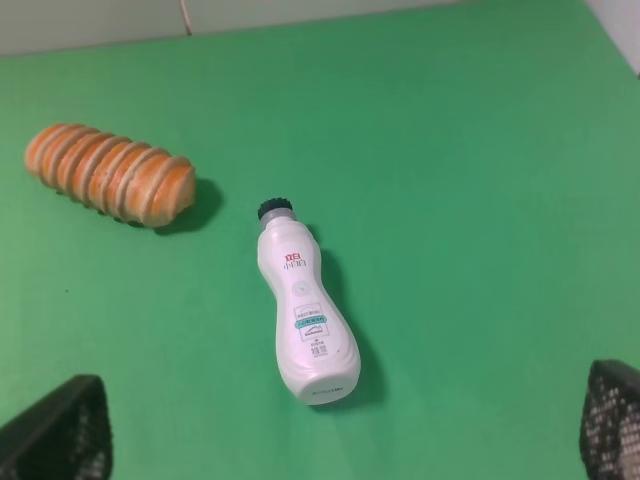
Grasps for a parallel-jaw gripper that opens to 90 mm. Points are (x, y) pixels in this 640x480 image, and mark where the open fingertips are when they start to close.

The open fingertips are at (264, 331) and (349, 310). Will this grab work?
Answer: Yes

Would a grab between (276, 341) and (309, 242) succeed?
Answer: No

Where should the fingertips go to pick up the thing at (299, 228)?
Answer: [[258, 308], [341, 291]]

